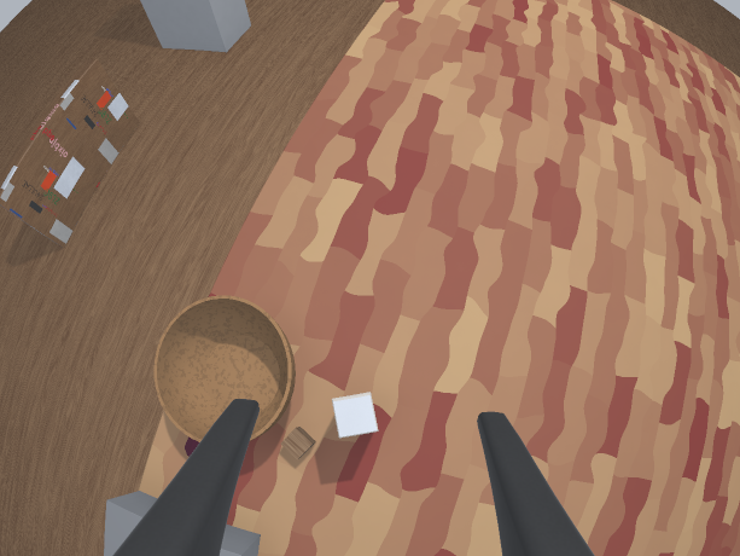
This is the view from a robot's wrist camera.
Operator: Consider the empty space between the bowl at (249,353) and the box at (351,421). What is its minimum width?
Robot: Roughly 4 cm
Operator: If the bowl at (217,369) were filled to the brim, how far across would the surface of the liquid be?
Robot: Roughly 12 cm
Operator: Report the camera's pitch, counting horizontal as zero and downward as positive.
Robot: Roughly 71 degrees
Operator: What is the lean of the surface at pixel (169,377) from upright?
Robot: Roughly 9 degrees
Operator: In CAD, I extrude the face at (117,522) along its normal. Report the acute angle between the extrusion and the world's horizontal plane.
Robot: Roughly 90 degrees
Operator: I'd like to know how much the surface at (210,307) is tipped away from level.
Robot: Roughly 84 degrees
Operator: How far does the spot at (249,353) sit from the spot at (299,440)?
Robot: Roughly 10 cm
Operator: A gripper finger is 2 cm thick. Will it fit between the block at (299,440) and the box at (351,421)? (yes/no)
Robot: Yes
